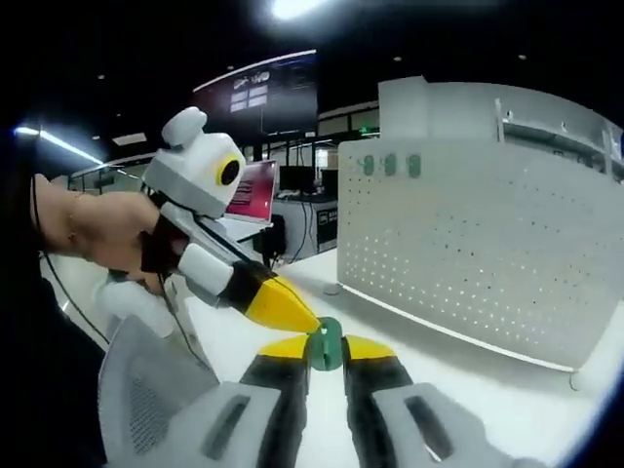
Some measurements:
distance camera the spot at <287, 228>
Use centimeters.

The spot at <287, 228> sits about 269.4 cm away.

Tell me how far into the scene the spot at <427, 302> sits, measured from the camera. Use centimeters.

Roughly 37.2 cm.

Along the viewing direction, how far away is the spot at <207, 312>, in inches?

16.3 in, roughly.

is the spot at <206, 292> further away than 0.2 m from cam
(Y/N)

N.

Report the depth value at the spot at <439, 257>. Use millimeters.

The spot at <439, 257> sits about 340 mm away.

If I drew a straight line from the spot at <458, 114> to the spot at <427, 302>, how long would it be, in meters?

My estimate is 2.835 m.

